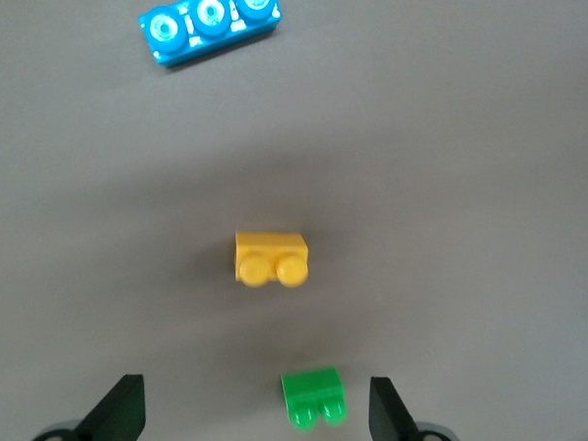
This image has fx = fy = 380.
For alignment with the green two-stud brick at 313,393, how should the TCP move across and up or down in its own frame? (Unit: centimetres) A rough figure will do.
Right: 4 centimetres, down: 12 centimetres
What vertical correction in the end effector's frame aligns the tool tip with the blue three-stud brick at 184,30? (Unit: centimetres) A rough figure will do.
Up: 19 centimetres
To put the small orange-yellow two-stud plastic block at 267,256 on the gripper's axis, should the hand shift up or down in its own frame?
Up
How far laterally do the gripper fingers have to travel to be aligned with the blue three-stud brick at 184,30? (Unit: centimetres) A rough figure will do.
Left: 5 centimetres
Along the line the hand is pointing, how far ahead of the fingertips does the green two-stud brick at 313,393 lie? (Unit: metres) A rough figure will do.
0.22 metres
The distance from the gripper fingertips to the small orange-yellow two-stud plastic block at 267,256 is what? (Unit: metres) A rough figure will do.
0.17 metres
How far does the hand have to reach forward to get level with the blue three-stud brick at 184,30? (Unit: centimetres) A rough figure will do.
10 centimetres
